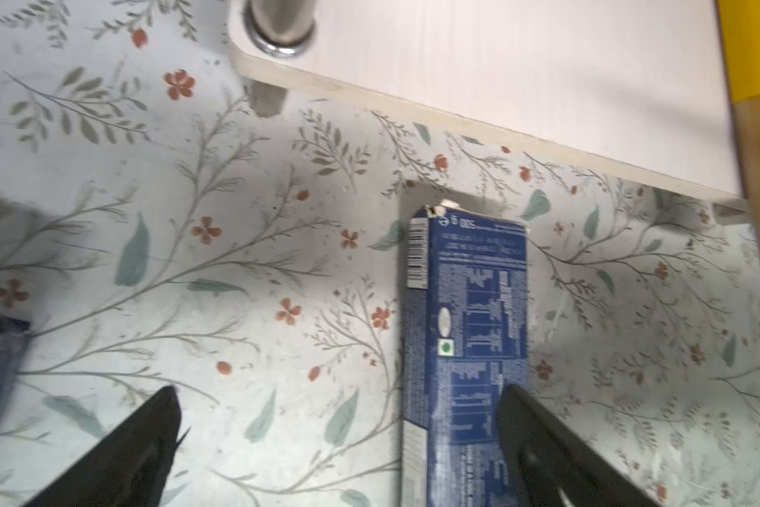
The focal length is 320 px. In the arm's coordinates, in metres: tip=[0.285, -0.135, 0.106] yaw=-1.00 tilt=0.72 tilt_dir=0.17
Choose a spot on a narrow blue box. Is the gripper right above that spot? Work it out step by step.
Narrow blue box: pixel (467, 249)
Spot straight below the gripper: (285, 345)
Offset right in the picture ≈ 0.098 m
Offset up in the picture ≈ 0.050 m
Picture right, in the arm's axes = (cos(yaw), sin(yaw)) = (cos(-1.00), sin(-1.00)) = (0.540, -0.841)
Picture up, in the arm's axes = (-sin(yaw), cos(yaw)) = (0.841, 0.540)
Move = offset right * picture right + offset up * picture up = 0.098 * (0.540, -0.841) + 0.050 * (0.841, 0.540) = (0.095, -0.055) m
New position = tip + move = (0.285, -0.135) + (0.095, -0.055) = (0.380, -0.190) m
Length of the move = sqrt(0.095^2 + (-0.055)^2) = 0.110 m
Lined up (within 0.02 m)? 0.110 >= 0.02, so no
